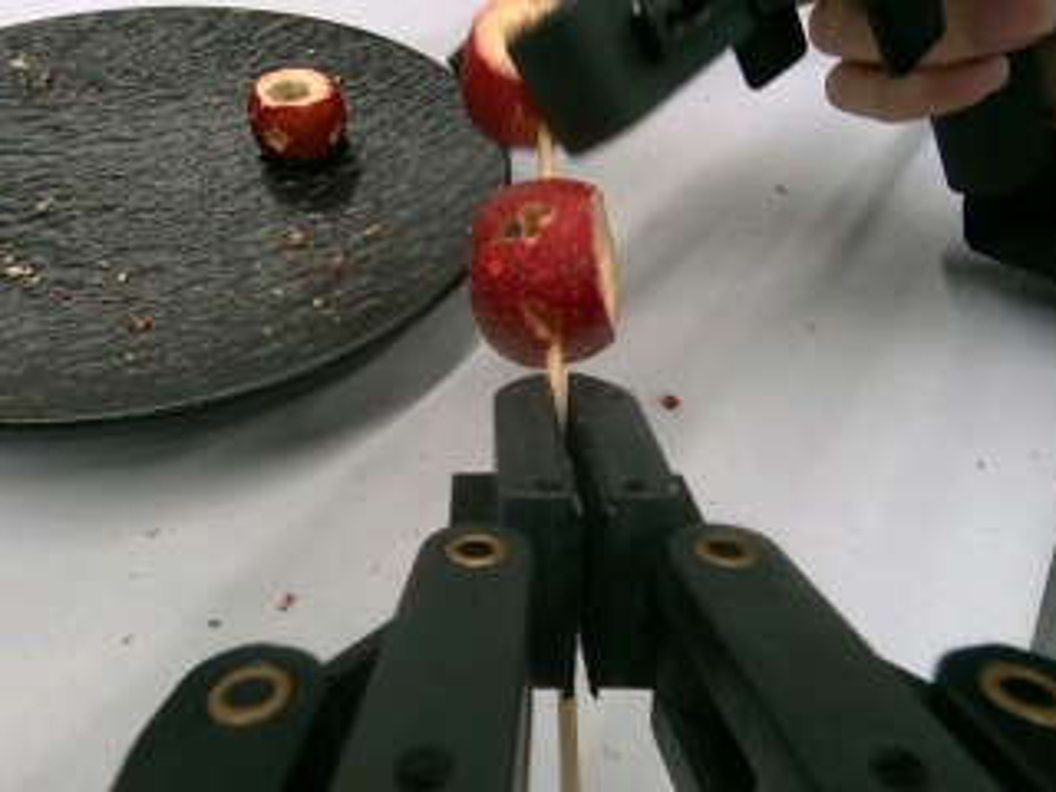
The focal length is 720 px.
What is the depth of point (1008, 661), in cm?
5.9
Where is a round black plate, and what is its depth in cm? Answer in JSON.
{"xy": [51, 275], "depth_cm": 18.9}
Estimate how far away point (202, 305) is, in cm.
18.4
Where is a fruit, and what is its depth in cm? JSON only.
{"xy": [298, 110], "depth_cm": 22.1}
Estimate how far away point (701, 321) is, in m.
0.21
